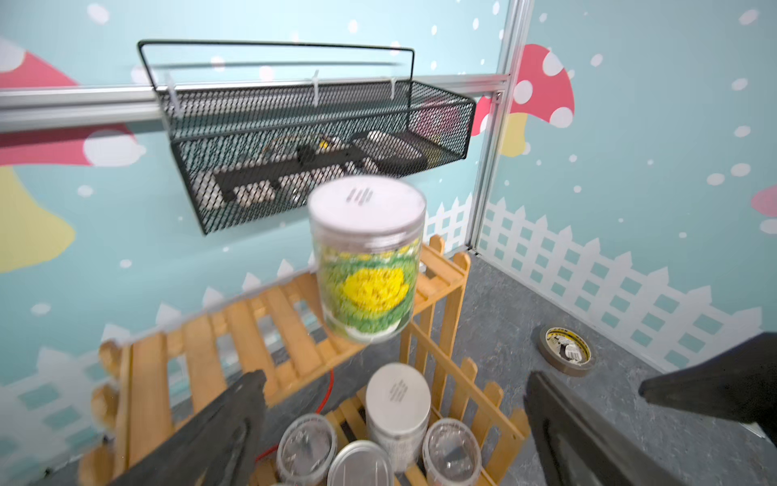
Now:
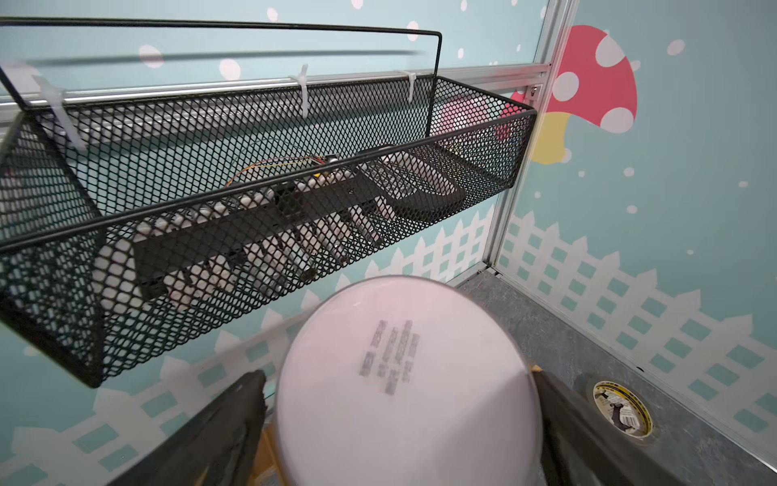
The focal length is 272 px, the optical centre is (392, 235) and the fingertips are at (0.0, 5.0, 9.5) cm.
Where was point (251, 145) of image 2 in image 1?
[279, 125]
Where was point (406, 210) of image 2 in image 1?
[384, 166]
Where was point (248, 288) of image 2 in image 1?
[282, 200]
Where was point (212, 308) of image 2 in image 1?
[262, 208]
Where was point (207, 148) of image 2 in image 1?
[251, 125]
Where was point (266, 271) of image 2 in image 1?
[292, 191]
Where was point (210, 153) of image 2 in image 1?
[253, 129]
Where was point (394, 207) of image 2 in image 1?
[377, 164]
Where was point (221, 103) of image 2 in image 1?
[262, 94]
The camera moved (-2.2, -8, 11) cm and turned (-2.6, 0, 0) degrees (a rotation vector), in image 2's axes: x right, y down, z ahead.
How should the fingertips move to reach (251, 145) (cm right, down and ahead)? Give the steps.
Match in image 1: (279, 125)
Lens distortion: small, but non-square pixels can throw off triangulation
Depth by eye ~ 26.4 cm
Right of the camera ~ -13.7 cm
Down from the camera ~ -8.2 cm
From the fingertips = (right, down, depth) - fingertips = (-13.7, -8.2, 26.4) - (0.0, 5.0, 9.5) = (-13.7, -13.2, 16.9) cm
Would closing now pinch that exact spot? no
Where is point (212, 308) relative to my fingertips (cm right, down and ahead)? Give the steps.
Match in image 1: (262, 208)
Lens distortion: small
Corrected for the turn = (262, 208) rotated by (2.6, 0, 0) degrees = (261, 195)
Parallax in y = 195 - 308 = -113 px
Pixels from centre = 195 - 235 = -40 px
Depth = (focal length * move down - pixels from centre * move ahead) / parallax = (272 * (-8) - (-40) * 11) / (-113) = (-2176 - (-440)) / (-113) = -1736 / (-113) = 15.4 cm
Right of the camera ~ -10.2 cm
Down from the camera ~ 3.9 cm
From the fingertips = (right, down, depth) - fingertips = (-10.2, 3.9, 15.4) - (0.0, 5.0, 9.5) = (-10.2, -1.1, 5.9) cm
Would closing now pinch that exact spot? no
